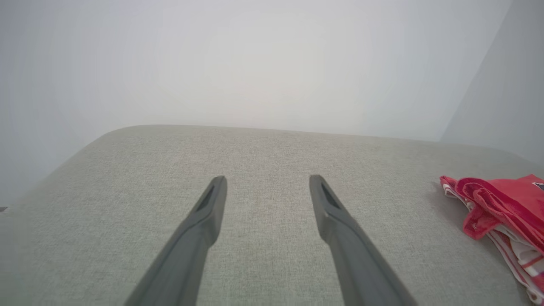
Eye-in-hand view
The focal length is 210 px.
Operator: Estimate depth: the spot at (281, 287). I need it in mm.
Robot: I'd estimate 187 mm.
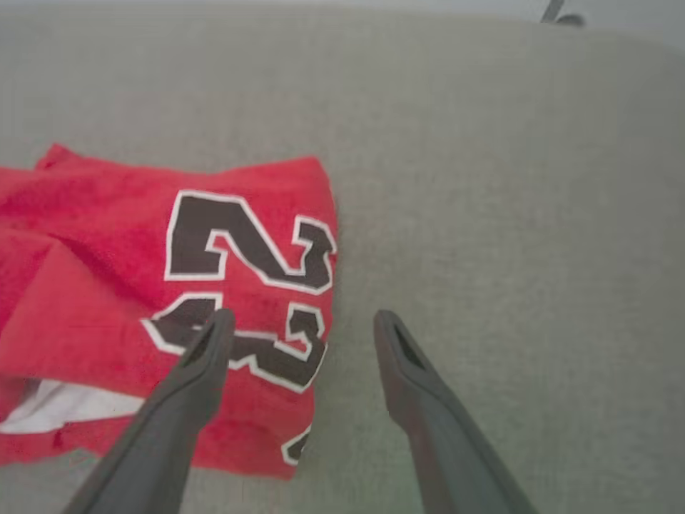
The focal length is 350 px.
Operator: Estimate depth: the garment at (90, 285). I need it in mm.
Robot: I'd estimate 132 mm.
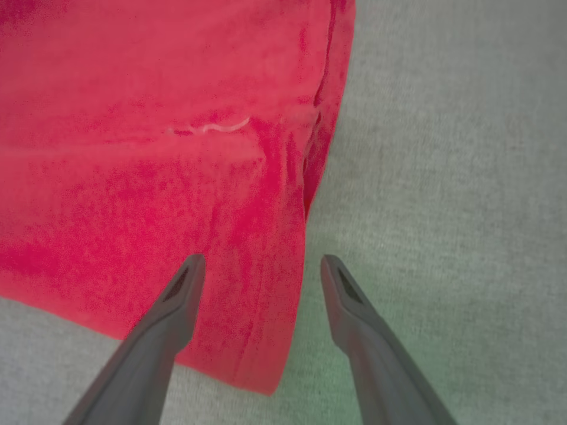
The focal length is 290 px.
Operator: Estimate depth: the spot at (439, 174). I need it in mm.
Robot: I'd estimate 149 mm.
